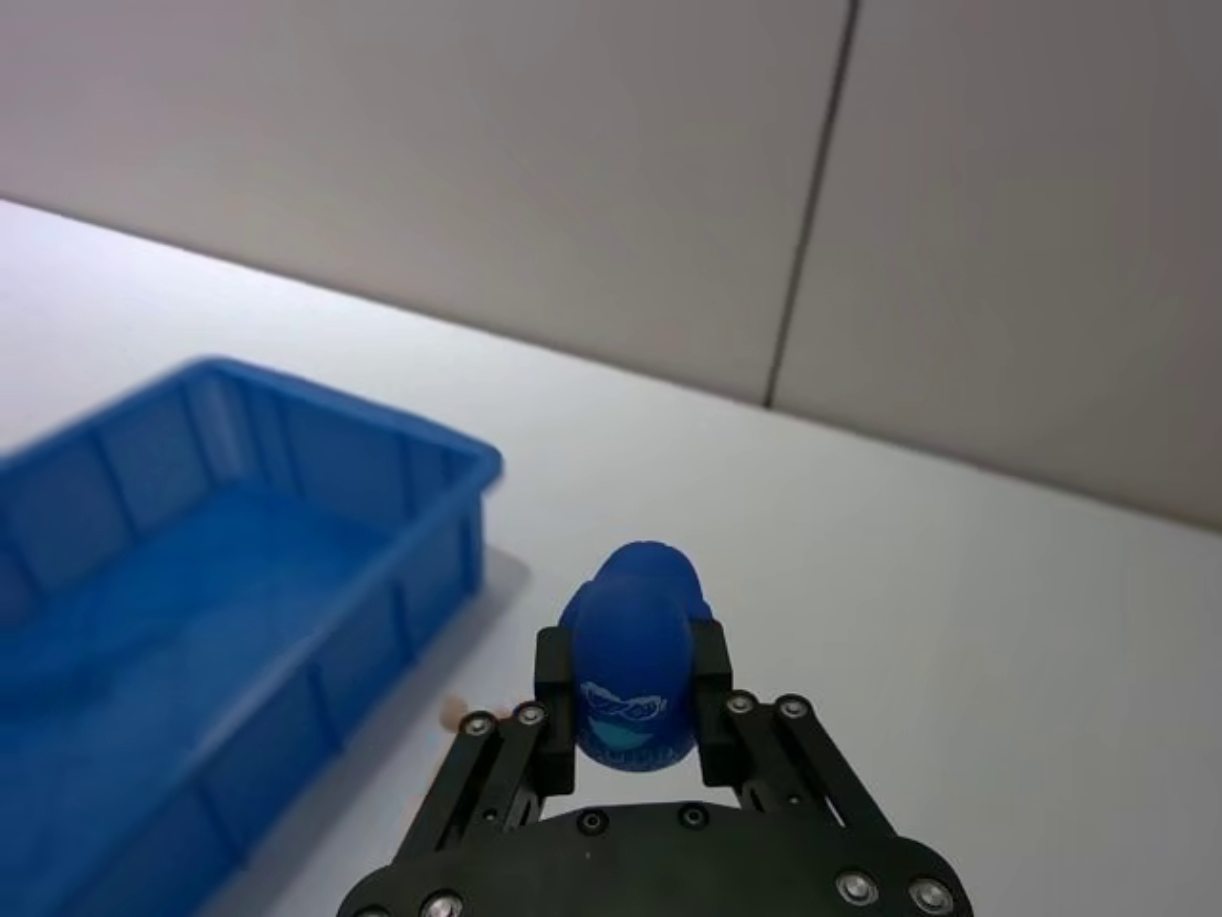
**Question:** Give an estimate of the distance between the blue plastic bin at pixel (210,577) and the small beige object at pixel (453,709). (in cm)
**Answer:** 14.0 centimetres

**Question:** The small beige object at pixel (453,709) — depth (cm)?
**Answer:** 30.3 centimetres

